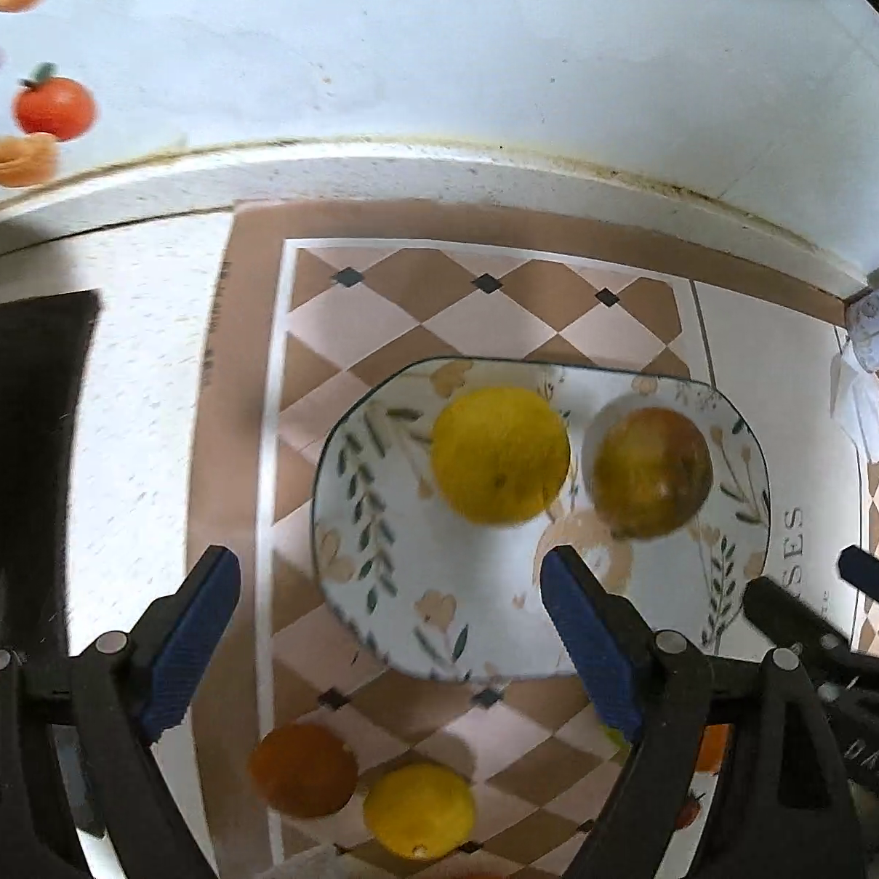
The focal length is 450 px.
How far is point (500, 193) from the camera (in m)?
0.256
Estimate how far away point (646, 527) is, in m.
0.183
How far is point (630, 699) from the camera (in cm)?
6.1
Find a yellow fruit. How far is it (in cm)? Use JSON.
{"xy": [499, 454], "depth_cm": 17.5}
